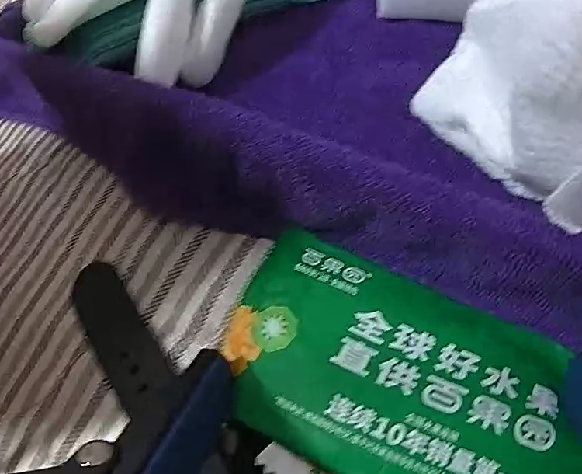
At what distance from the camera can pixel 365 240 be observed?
0.377 ft

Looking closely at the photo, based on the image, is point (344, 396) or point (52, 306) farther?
point (52, 306)

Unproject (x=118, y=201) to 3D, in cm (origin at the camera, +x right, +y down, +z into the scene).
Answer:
(-6.3, -1.2, 16.4)

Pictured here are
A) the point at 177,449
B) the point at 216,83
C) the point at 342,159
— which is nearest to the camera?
the point at 177,449

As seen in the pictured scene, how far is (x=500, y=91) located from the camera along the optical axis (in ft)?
0.382

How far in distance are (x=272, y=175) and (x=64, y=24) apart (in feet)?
0.384

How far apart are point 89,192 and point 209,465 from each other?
10.9 cm

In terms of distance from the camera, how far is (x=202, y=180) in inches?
5.29

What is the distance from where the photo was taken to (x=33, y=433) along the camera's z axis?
12.6cm

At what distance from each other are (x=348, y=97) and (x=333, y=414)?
106 mm

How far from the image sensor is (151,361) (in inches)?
4.99

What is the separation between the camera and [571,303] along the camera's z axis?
90 millimetres

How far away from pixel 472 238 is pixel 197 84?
125 mm

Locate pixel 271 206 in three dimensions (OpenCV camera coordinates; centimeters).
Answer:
(-0.5, -0.8, 12.7)

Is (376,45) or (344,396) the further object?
(376,45)

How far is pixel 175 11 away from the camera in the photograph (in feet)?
0.520

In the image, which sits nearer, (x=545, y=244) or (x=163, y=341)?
(x=545, y=244)

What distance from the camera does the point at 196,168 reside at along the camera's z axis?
13.2 centimetres

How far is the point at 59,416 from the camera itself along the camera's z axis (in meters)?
0.128

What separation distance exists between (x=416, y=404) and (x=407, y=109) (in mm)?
96

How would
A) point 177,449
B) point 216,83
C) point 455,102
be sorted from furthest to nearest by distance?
point 216,83, point 455,102, point 177,449

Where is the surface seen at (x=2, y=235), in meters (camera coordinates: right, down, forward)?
(-0.122, 0.000, 0.173)

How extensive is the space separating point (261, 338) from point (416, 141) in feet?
0.252
